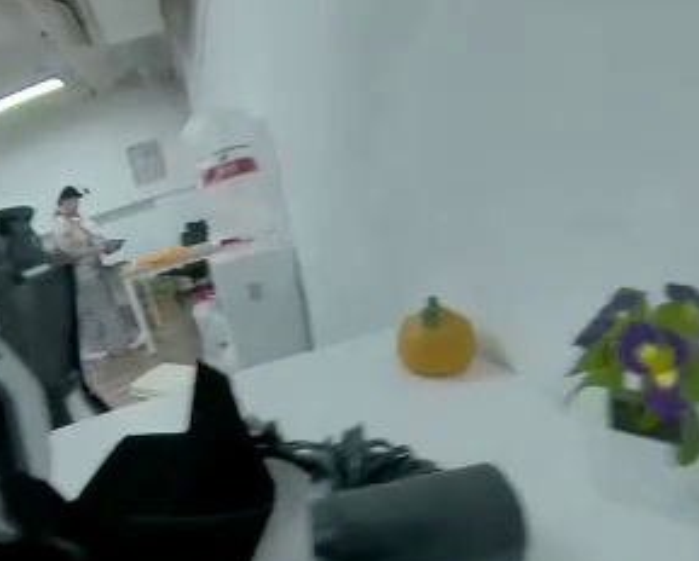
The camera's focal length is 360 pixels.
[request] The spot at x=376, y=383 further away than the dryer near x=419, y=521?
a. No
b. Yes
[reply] b.
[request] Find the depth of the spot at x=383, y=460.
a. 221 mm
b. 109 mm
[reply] a.
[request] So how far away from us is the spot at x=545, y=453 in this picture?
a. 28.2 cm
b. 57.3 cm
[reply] a.
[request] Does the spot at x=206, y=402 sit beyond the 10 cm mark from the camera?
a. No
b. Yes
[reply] b.
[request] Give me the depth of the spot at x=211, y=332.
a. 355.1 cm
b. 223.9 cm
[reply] b.
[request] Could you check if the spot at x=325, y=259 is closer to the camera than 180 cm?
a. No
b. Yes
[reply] b.
